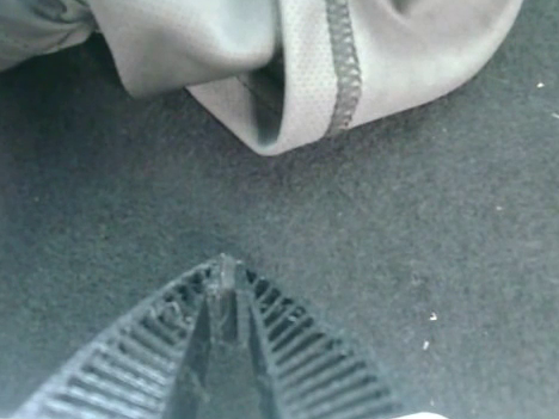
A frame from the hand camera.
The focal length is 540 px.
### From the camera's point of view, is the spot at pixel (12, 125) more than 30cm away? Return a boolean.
False

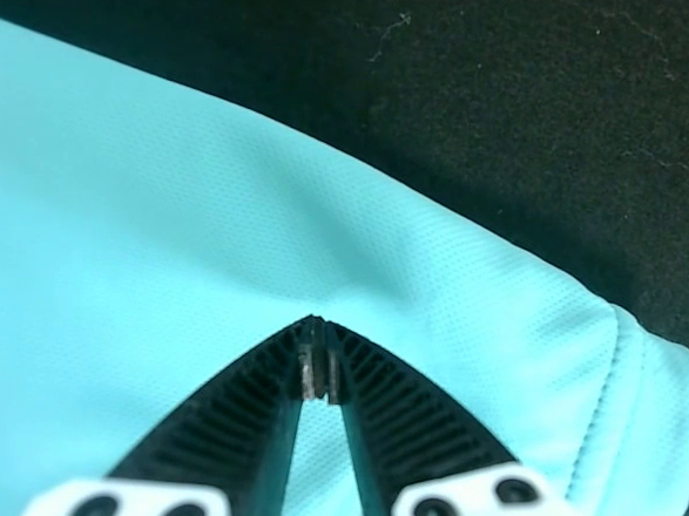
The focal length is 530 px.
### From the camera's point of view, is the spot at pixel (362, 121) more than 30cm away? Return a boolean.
False

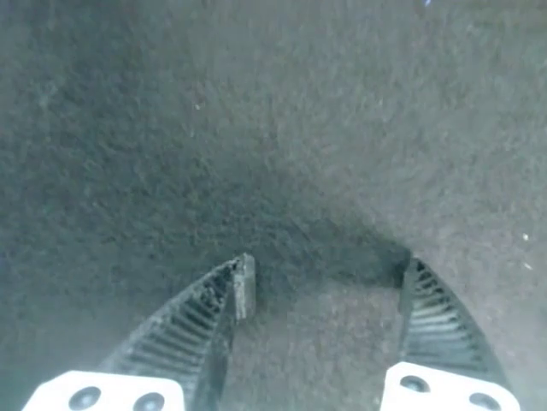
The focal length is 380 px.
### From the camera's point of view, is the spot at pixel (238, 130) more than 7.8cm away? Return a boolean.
True

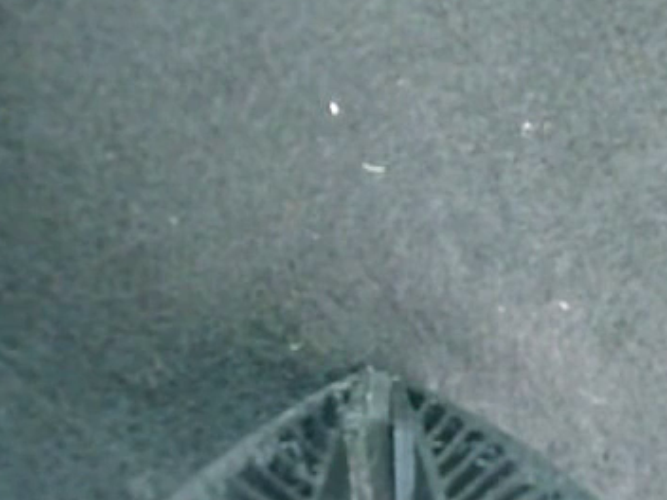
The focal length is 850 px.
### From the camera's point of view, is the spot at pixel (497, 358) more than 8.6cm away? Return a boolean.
True

